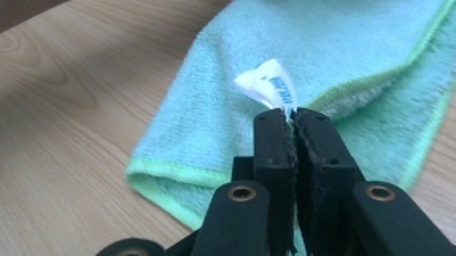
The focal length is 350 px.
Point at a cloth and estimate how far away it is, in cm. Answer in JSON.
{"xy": [370, 32], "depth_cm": 18.7}
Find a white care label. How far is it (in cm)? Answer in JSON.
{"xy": [278, 89], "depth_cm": 12.9}
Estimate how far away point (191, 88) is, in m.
0.173
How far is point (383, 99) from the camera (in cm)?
16.5
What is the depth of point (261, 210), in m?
0.065
